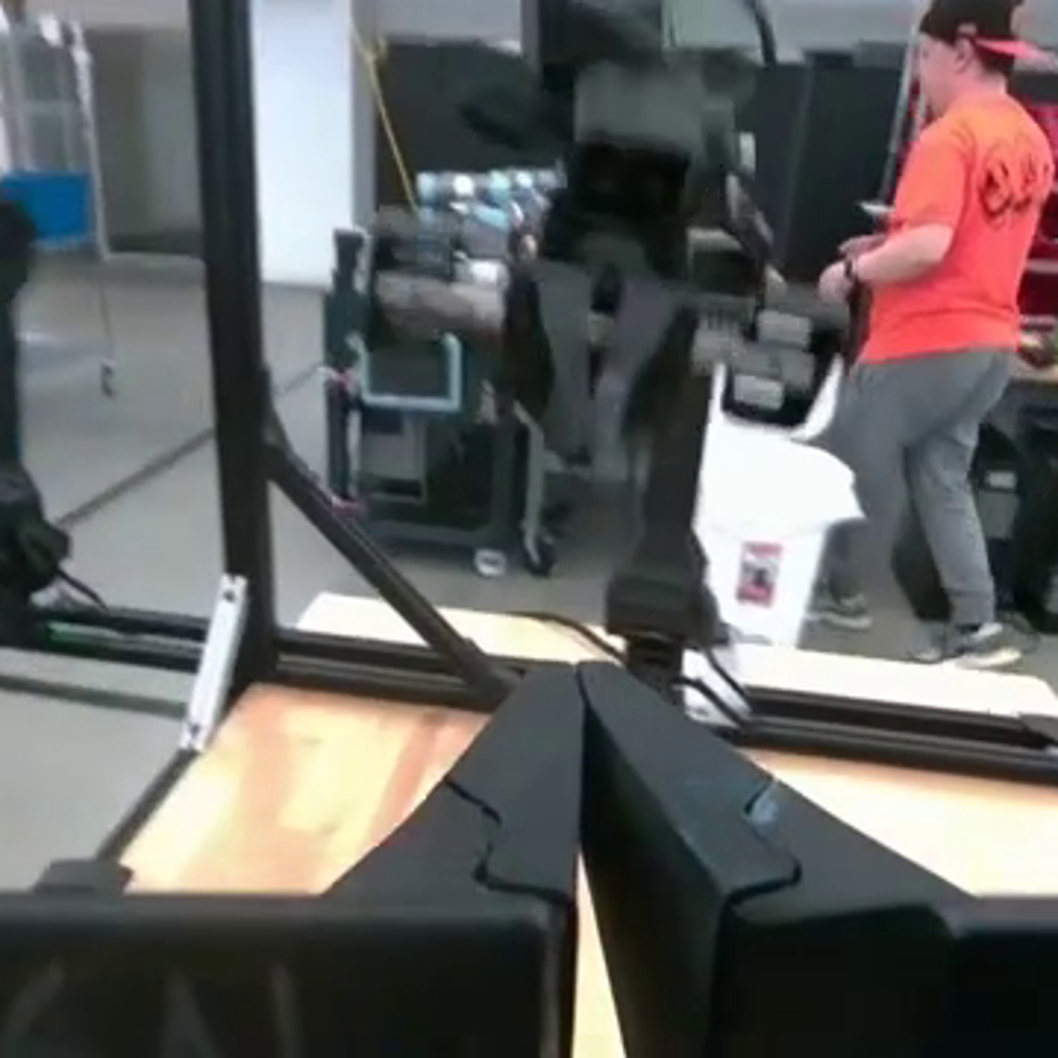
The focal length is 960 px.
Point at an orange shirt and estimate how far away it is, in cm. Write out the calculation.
Position in the image: (980, 171)
Opposite edges: (938, 351), (993, 99)
Size in the image = sqrt((993 - 938)^2 + (351 - 99)^2) = 258 px
True size: about 57.1 cm
Distance from the camera = focal length * true size / size in the image = 960 * 57.1 / 258 = 212.5 cm
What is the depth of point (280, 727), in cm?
81.0
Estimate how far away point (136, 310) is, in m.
5.456
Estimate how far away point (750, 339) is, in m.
0.358
